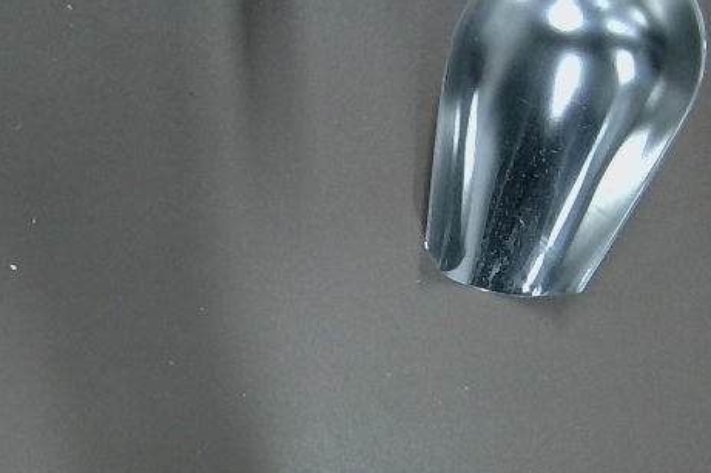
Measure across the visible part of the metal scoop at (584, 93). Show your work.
Actual span ≈ 9.7 cm
Opposite edges: (457, 25), (672, 140)
Span in pixels = √((672 - 457)² + (140 - 25)²) = 244 px
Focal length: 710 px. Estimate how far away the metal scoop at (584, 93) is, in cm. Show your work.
Distance = focal length × actual span / span in pixels = 710 × 9.7 / 244 = 28.2 cm
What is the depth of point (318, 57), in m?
0.31
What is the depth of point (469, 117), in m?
0.29
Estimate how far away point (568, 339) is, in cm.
32.3
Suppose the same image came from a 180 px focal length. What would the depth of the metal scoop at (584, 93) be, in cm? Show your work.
Distance = focal length × actual span / span in pixels = 180 × 9.7 / 244 = 7.2 cm
